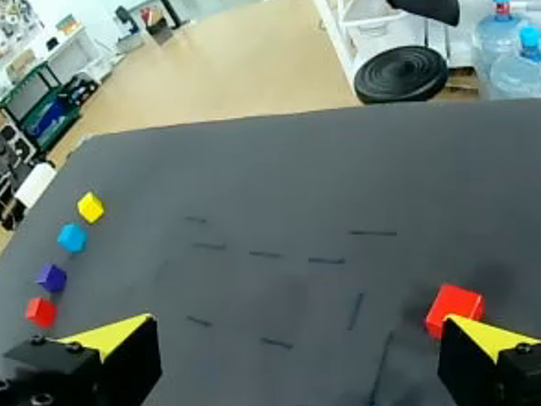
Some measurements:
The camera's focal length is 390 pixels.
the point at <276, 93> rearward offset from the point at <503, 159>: 6 feet
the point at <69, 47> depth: 12 feet
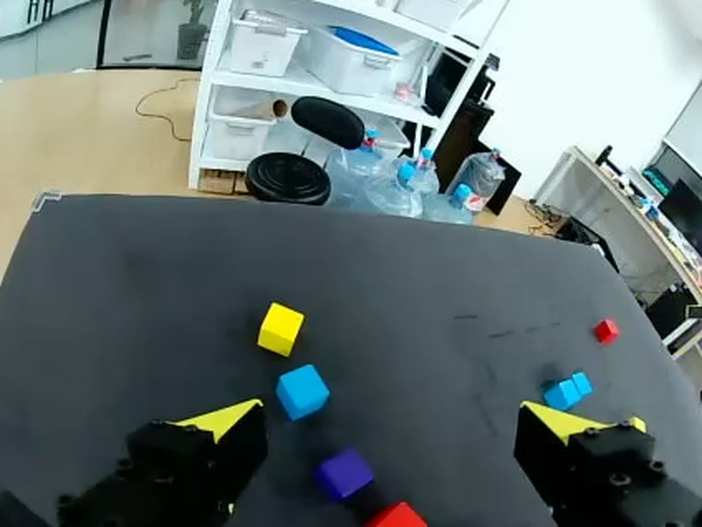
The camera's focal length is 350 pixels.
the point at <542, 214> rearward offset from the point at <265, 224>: 7 feet
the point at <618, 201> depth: 8 feet
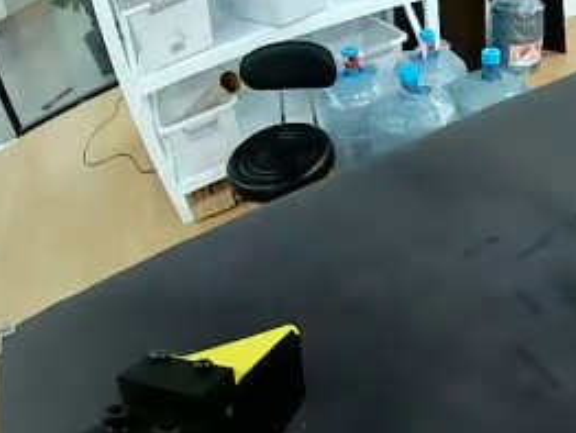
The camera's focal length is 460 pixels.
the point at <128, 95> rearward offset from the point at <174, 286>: 3 feet
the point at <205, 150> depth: 5 feet
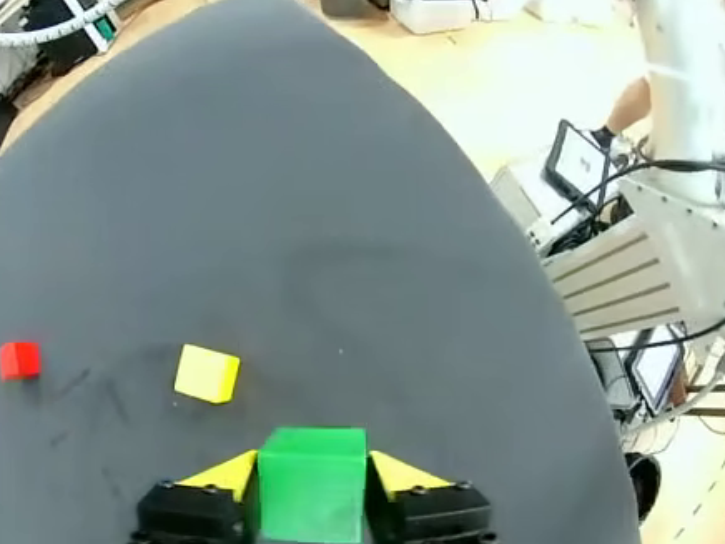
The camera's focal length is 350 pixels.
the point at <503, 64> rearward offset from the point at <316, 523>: 4 feet
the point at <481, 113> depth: 4 feet
